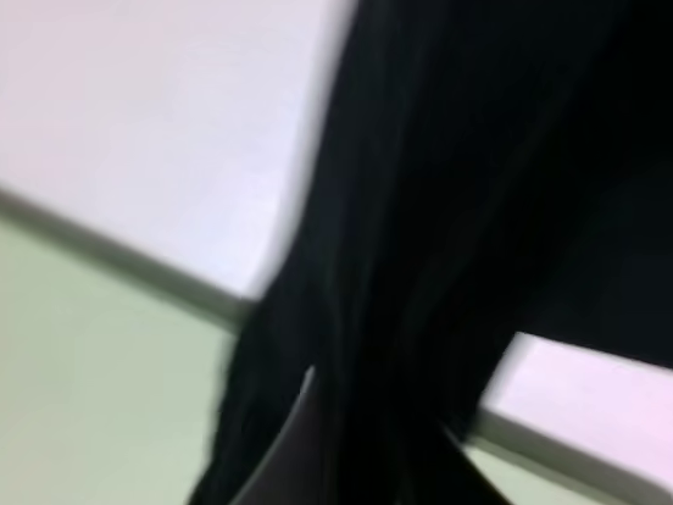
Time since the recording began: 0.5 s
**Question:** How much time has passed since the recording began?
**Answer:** 0.5 seconds have passed since the recording began.

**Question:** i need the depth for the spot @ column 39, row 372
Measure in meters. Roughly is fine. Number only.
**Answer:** 0.36

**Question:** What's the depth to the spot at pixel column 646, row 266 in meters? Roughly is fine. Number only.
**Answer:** 0.24

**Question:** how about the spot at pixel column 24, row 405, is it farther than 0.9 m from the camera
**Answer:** No

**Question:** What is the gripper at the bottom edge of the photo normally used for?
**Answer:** A gripper is normally used for grasping and holding objects.

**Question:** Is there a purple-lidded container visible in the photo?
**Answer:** No, there is no purple-lidded container visible in the photo.

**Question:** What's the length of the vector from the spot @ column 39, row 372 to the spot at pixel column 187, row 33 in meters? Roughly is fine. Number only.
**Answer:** 0.19

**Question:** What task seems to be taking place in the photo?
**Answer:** The gripper appears to be handling a piece of dark, fabric-like material.

